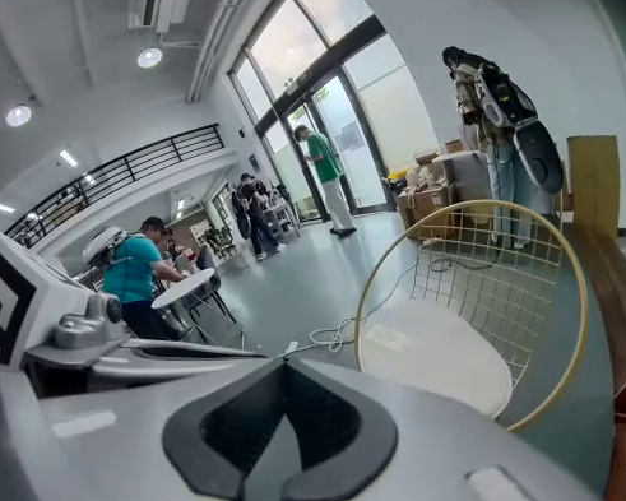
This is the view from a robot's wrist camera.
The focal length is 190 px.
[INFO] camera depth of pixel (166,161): 3.87 metres
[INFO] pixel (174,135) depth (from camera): 3.96 metres
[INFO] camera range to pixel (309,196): 4.26 metres
